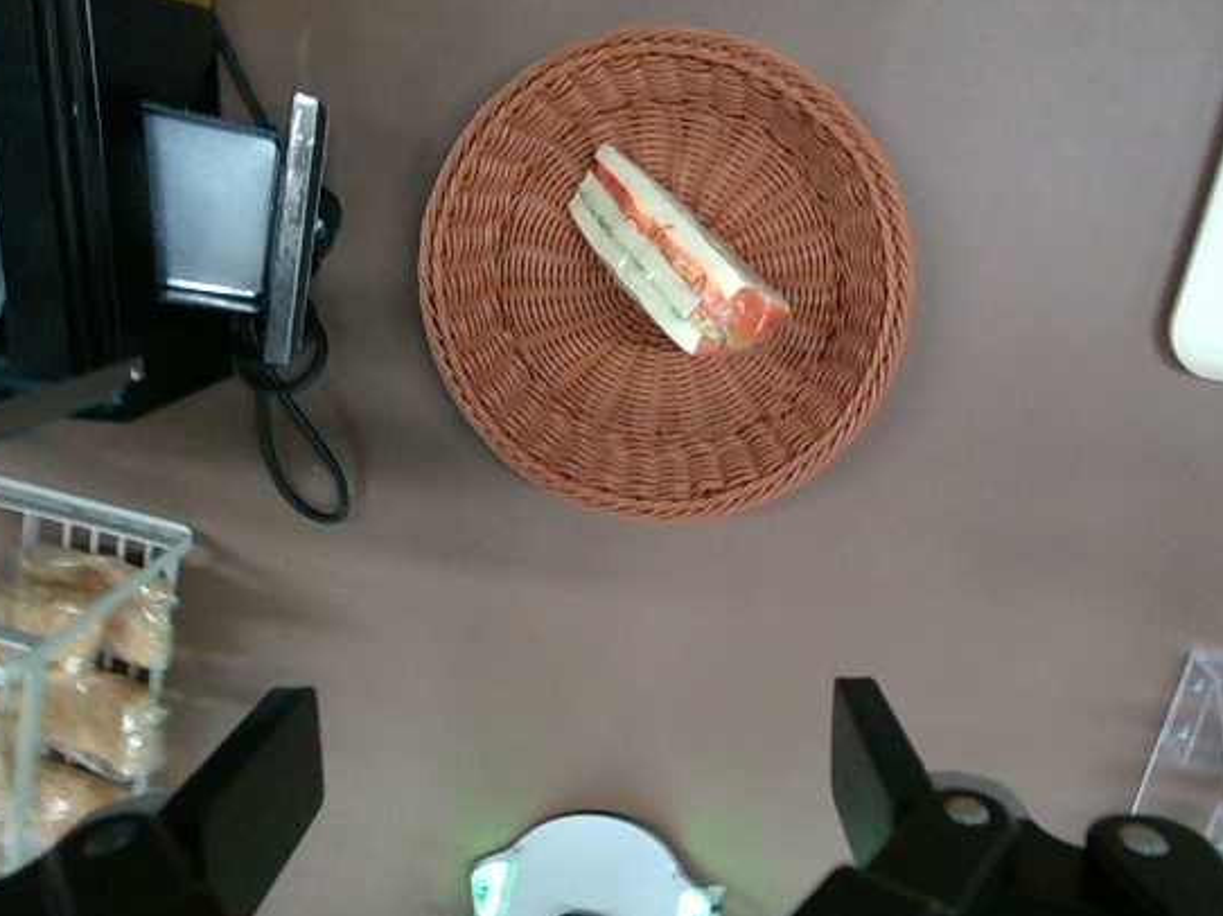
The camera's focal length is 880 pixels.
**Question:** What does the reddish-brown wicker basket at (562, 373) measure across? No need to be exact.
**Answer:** Close to 29 centimeters.

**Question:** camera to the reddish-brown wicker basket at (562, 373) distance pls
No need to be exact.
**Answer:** It's roughly 58 centimeters from the lens.

